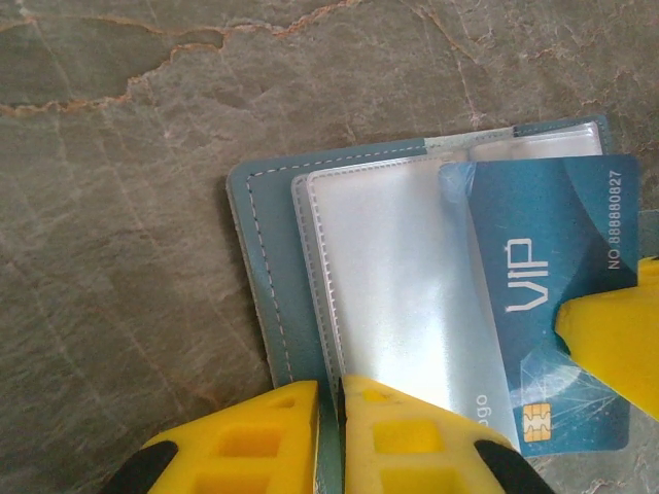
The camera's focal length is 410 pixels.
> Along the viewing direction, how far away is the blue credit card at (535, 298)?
11.2cm
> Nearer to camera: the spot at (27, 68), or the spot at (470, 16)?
the spot at (27, 68)
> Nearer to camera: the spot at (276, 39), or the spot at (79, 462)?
the spot at (79, 462)
